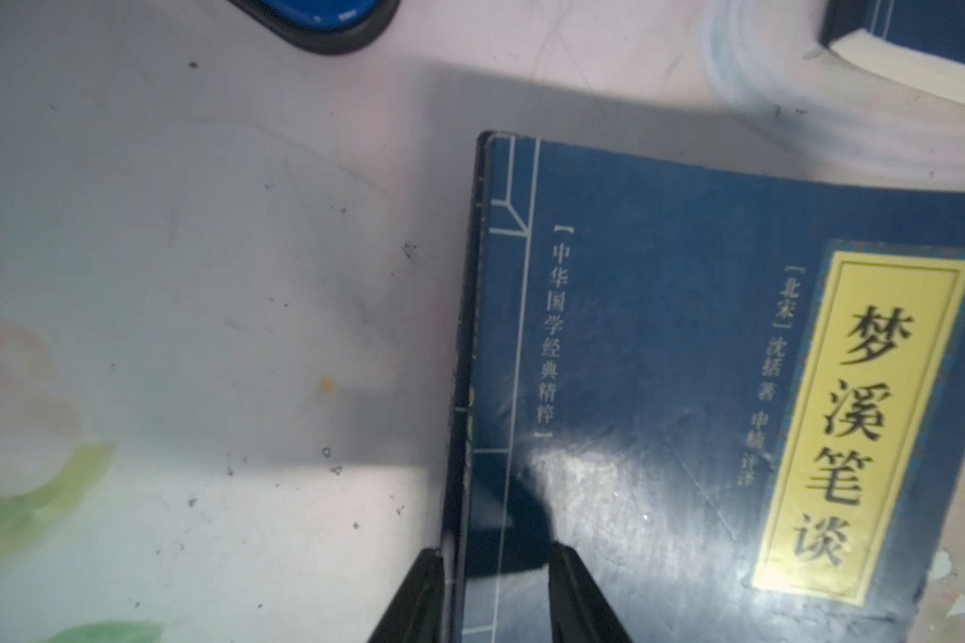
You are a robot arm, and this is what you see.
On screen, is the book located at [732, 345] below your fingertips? no
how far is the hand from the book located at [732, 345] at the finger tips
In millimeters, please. 79
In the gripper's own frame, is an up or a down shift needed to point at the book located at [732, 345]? up
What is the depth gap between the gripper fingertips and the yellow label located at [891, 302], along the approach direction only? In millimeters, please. 23
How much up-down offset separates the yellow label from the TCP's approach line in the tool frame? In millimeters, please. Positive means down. -57
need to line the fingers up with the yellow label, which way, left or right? right
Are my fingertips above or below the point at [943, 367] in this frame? below
